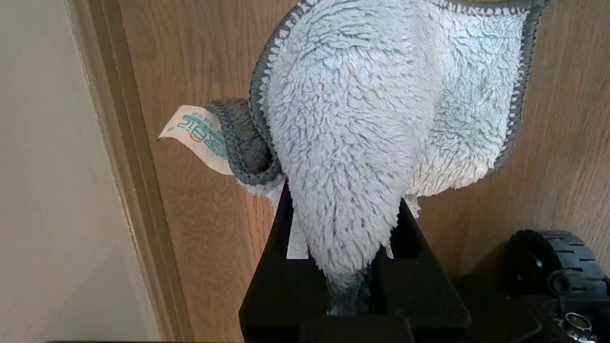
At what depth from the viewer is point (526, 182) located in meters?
0.416

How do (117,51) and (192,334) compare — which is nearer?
(117,51)

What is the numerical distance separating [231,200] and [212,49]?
20.3 cm

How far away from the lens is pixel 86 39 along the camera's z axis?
1.201 ft

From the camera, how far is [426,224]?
45.6 centimetres

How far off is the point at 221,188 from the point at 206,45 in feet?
0.624

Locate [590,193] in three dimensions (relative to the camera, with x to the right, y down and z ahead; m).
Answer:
(0.376, 0.029, 0.416)

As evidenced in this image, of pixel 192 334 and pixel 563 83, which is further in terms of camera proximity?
pixel 192 334

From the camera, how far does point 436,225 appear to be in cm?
45.1

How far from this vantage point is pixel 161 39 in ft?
1.276

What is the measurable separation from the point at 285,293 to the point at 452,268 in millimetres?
480

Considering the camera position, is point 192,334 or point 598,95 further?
point 192,334

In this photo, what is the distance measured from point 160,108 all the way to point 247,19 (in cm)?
16.1

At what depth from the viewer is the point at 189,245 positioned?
50.5 centimetres

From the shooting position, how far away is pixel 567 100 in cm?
37.3

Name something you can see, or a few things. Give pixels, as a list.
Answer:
- small printed tag (198,137)
- cloth (368,107)

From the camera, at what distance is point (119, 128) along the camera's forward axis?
1.364 ft

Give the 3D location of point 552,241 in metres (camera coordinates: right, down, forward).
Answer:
(0.300, 0.086, 0.383)
